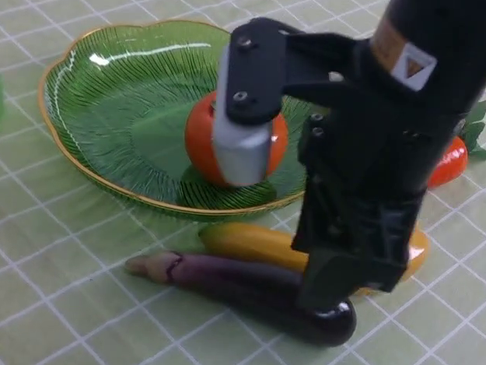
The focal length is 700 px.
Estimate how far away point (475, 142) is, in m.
0.715
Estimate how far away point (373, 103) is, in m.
0.324
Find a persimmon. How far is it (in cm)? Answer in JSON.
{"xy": [198, 130], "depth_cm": 54.2}
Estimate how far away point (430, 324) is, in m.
0.557
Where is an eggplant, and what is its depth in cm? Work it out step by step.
Location: (256, 288)
Endpoints: (160, 252), (355, 328)
Span in the image = √((355 - 160)² + (328 - 252)²) = 209 px
True span ≈ 15.0 cm
Distance from the camera = focal length × true span / span in the image = 700 × 15.0 / 209 = 50.2 cm
